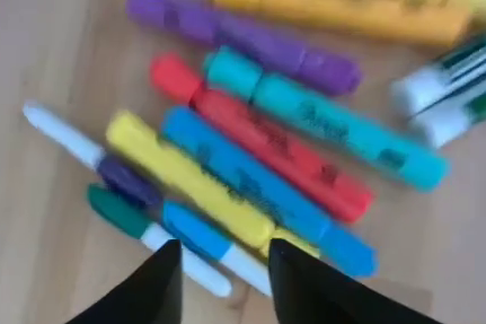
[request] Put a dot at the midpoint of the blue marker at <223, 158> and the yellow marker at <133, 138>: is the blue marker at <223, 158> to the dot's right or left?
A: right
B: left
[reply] A
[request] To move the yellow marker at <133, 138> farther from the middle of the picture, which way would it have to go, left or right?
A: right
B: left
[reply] B
